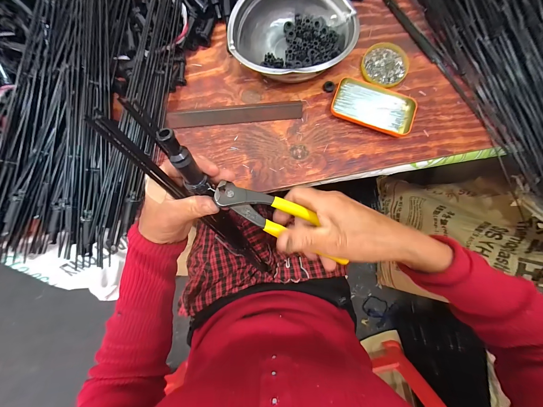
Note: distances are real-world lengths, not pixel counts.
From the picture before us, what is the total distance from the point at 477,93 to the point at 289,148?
0.377 meters

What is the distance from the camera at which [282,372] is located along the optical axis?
0.230 metres

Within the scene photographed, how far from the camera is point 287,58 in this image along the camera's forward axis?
42.6cm

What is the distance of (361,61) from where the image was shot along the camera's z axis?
0.435m

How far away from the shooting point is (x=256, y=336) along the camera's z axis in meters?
0.319

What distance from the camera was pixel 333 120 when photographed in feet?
1.387

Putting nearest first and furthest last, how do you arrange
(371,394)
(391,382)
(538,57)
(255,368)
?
(371,394)
(255,368)
(538,57)
(391,382)

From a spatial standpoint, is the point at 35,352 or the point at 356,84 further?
the point at 35,352

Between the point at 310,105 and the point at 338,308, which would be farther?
the point at 338,308

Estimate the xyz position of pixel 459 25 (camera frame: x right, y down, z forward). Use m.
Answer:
(0.358, -0.341, 0.437)

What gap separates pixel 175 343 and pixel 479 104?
83.6 cm

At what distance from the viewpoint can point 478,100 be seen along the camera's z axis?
43.5 centimetres

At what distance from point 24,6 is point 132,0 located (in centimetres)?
18.6

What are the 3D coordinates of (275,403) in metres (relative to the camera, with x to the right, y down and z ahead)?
(0.003, 0.172, 0.196)

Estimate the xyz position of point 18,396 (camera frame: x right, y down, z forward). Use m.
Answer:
(-1.244, 0.952, 1.126)

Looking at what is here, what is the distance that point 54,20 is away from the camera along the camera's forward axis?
38.1 centimetres

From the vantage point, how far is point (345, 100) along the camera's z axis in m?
0.427

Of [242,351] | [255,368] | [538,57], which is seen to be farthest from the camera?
[538,57]

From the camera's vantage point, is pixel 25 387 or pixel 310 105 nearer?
pixel 310 105

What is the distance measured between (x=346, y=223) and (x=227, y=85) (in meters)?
0.356

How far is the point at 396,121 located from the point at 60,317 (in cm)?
169.4

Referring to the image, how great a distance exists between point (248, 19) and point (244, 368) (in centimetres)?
51.9

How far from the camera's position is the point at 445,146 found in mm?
424
